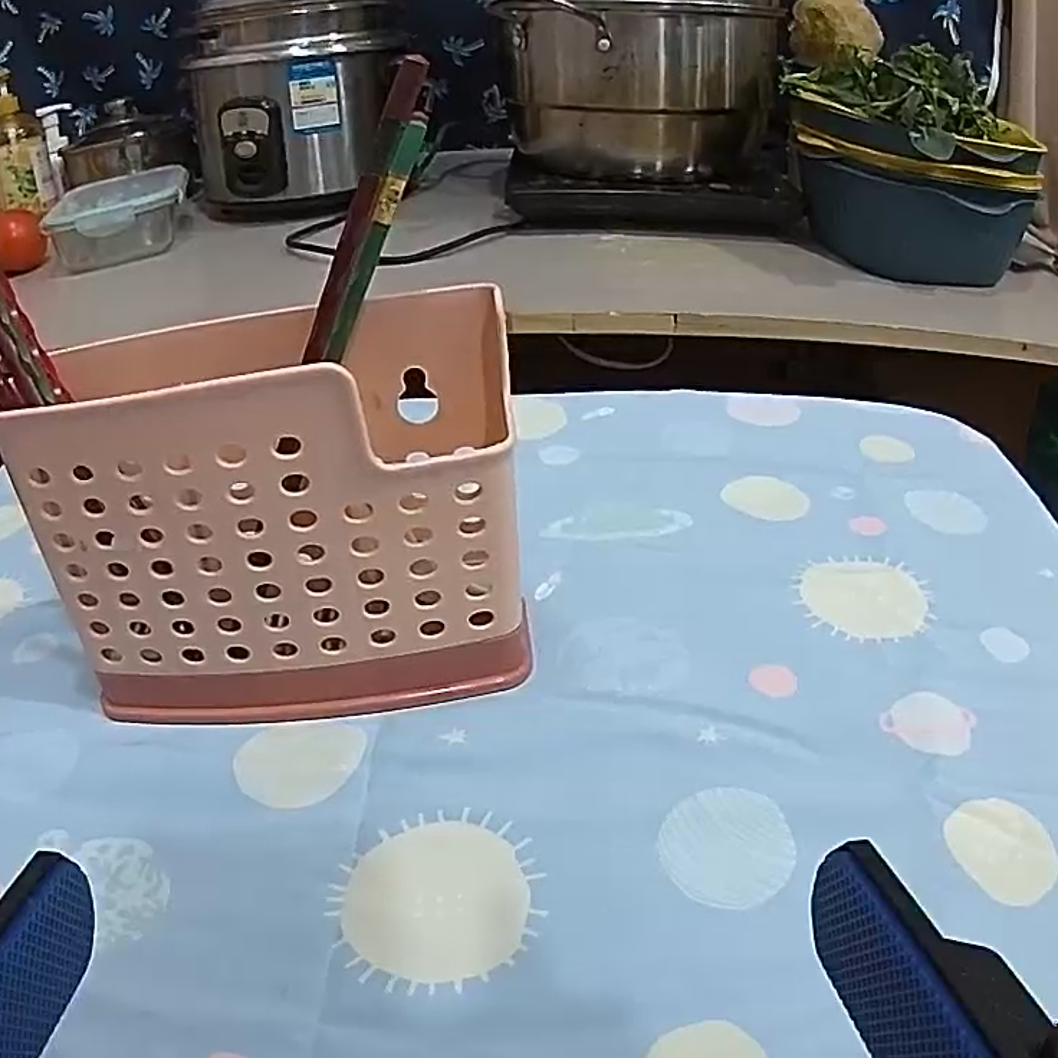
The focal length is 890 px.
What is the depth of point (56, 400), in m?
0.316
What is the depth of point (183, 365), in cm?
32.4
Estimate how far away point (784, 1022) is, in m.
0.228
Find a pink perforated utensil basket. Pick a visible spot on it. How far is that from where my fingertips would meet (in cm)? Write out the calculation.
Where the fingertips would meet: pixel (463, 858), depth ≈ 12.9 cm
Pink perforated utensil basket: pixel (262, 538), depth ≈ 30.3 cm
Forward = object depth − fingertip depth = 30.3 − 12.9 = 17.4 cm
Right of the fingertips ≈ -6.8 cm
Down from the fingertips ≈ -6.2 cm
Straight-line distance = √(forward² + right² + down²) = √(17.4² + (-6.8)² + (-6.2)²) = 19.7 cm
